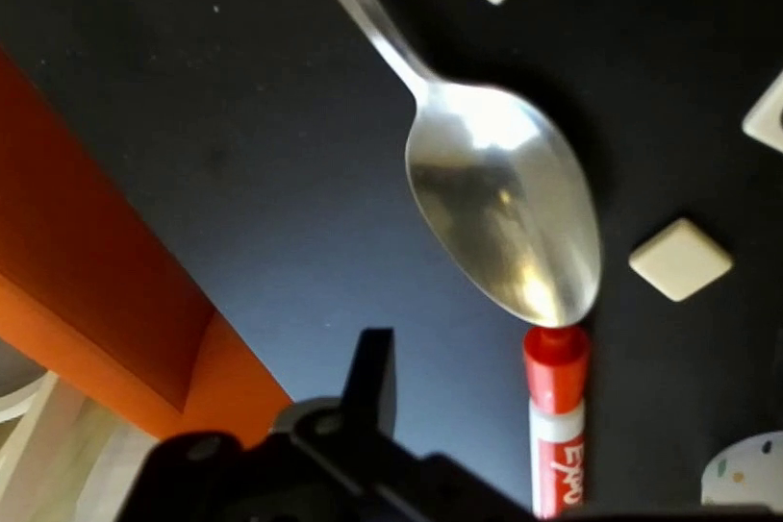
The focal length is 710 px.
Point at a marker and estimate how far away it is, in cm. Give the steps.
Position in the image: (555, 347)
Endpoints: (530, 423), (584, 420)
Size in the image = √((584 − 530)² + (423 − 420)²) = 54 px
Physical size ≈ 1.6 cm
Distance = focal length × physical size ÷ size in the image = 710 × 1.6 ÷ 54 = 21.0 cm
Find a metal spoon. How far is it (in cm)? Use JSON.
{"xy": [495, 174], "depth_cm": 16.5}
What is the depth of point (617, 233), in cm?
18.2
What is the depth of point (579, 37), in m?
0.150
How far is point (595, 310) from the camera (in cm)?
20.1
